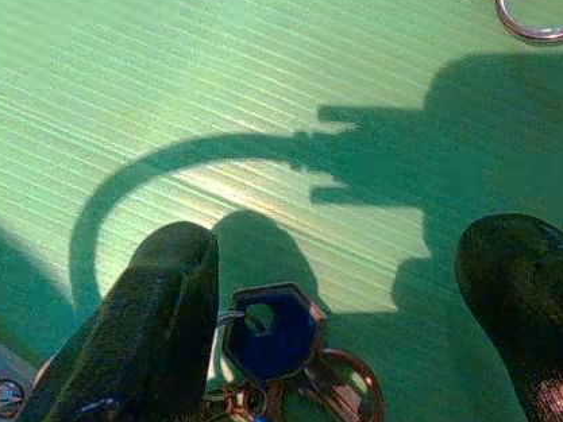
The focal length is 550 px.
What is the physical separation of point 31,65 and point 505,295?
0.112 meters

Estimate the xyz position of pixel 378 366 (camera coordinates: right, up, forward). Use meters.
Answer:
(0.021, -0.033, 0.116)

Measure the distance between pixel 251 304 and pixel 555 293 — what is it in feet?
0.185

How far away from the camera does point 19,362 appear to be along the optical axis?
11.2cm

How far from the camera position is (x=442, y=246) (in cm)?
11.9

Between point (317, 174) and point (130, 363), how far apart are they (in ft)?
0.225

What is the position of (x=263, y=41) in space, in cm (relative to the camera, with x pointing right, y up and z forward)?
(-0.4, 3.9, 12.5)

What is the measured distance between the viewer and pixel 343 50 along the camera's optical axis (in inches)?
4.89

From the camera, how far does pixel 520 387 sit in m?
0.083

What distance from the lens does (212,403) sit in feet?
0.353

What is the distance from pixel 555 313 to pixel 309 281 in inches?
2.28

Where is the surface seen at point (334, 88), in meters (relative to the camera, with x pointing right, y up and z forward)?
(0.012, 0.028, 0.124)

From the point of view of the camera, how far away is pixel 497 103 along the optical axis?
121 millimetres

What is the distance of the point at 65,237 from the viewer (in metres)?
0.125

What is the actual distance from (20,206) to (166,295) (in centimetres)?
6.7

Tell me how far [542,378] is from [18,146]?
0.116 metres

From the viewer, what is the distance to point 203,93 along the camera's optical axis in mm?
125

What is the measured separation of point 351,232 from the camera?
12.1 centimetres
